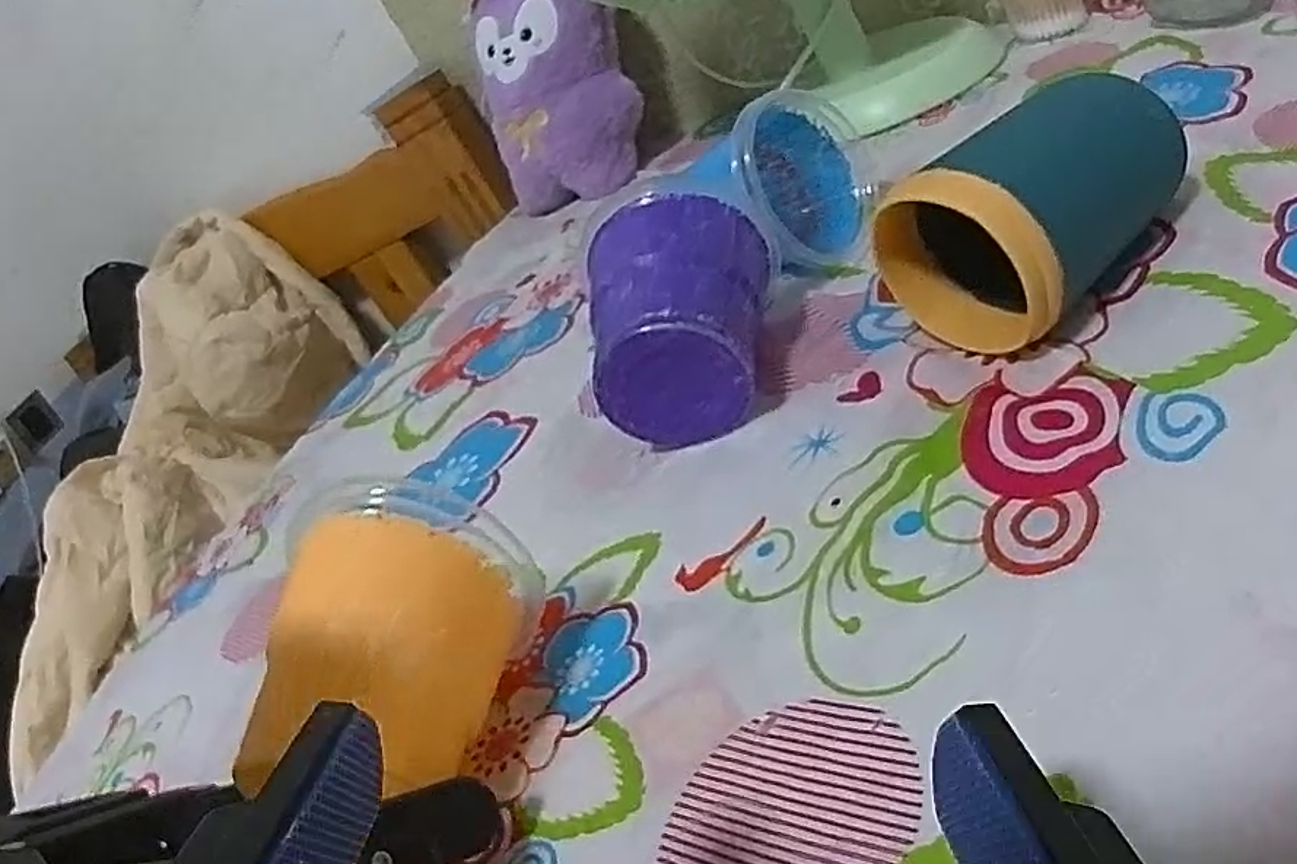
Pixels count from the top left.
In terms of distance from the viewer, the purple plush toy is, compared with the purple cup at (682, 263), farther.
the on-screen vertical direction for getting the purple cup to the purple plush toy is up
